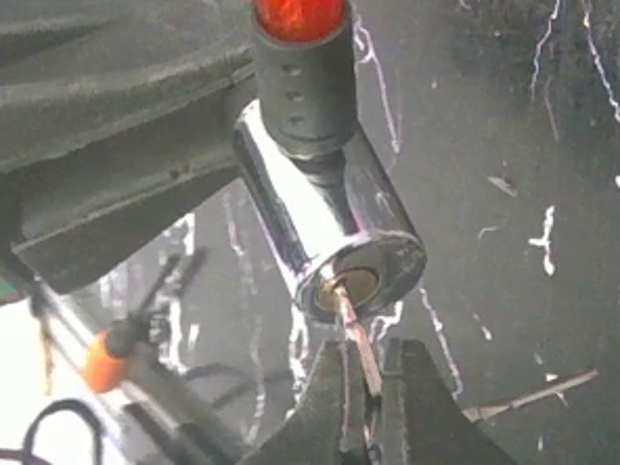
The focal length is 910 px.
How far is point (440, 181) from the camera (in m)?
0.24
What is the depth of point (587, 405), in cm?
20.7
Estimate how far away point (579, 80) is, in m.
0.19
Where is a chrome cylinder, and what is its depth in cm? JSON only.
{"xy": [344, 241], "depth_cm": 15.0}
